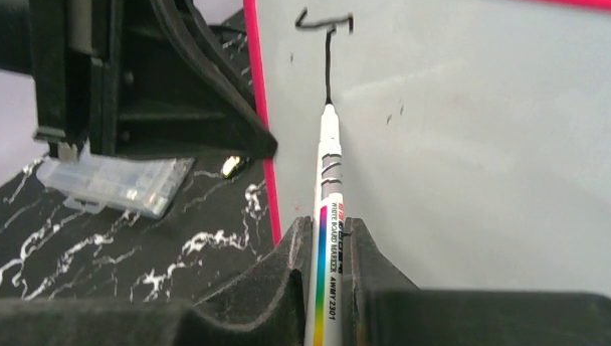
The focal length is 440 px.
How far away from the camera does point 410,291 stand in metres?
0.03

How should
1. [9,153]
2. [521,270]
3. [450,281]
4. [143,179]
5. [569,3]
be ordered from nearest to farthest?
[569,3]
[521,270]
[450,281]
[143,179]
[9,153]

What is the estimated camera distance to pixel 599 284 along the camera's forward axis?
17.9cm

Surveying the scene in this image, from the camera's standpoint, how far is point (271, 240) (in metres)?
0.42

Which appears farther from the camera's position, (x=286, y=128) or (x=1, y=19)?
(x=286, y=128)

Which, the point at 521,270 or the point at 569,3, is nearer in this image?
the point at 569,3

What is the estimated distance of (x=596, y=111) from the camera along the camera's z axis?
0.14 metres

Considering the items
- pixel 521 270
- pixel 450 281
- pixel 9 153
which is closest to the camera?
pixel 521 270

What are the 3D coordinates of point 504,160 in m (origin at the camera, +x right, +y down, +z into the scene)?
(0.082, -0.005, 0.172)

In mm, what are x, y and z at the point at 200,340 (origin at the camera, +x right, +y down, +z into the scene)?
(-8, 13, 35)

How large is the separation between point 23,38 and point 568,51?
0.638 feet

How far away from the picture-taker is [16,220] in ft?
1.63

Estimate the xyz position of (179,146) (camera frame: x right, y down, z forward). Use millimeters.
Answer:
(-60, -13, 219)

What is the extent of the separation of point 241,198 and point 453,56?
12.76 inches

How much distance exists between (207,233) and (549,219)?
1.087 ft

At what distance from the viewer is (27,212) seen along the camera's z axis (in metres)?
0.50

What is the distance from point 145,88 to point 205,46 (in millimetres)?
35

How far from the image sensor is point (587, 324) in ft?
0.10

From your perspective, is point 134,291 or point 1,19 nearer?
point 1,19

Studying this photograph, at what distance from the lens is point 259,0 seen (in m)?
0.19

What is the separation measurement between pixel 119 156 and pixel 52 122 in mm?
32

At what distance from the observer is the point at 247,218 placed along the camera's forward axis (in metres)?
0.44
